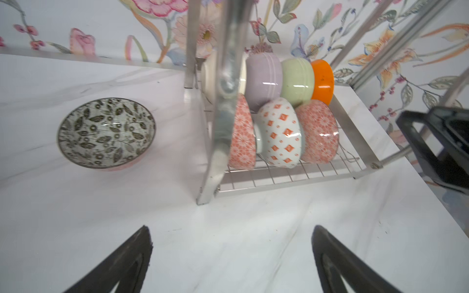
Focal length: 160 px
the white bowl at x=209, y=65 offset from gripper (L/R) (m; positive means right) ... -0.036
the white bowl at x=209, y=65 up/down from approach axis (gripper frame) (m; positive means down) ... -0.071
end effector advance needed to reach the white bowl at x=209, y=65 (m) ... 0.249
